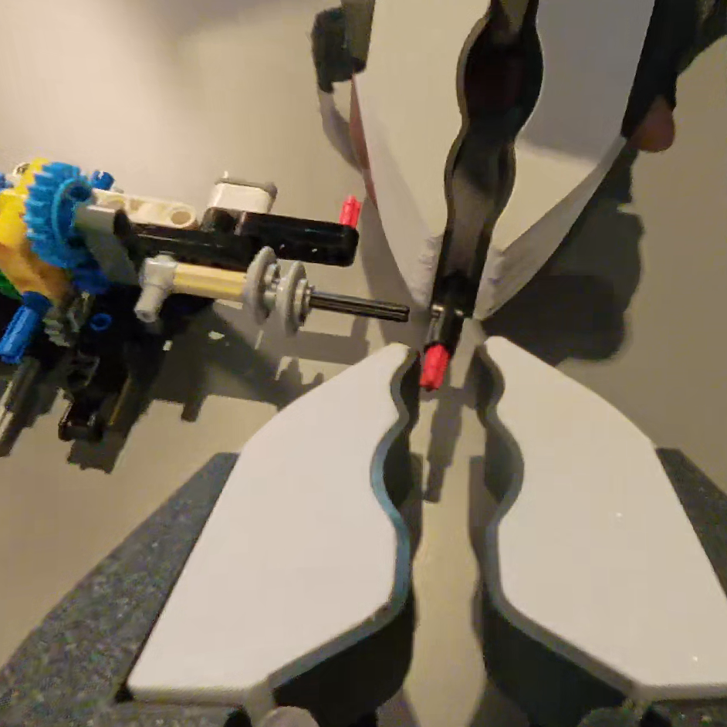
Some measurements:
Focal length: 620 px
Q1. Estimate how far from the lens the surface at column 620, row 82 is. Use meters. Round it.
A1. About 0.14 m from the camera.

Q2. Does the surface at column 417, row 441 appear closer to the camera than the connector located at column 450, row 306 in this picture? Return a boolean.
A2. false

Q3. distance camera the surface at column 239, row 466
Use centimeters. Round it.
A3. It's 10 cm away.

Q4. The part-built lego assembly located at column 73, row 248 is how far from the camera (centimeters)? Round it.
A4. The depth is 15 cm.

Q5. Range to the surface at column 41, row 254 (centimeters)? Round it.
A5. Maybe 14 cm.

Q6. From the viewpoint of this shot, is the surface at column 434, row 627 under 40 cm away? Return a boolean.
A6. true

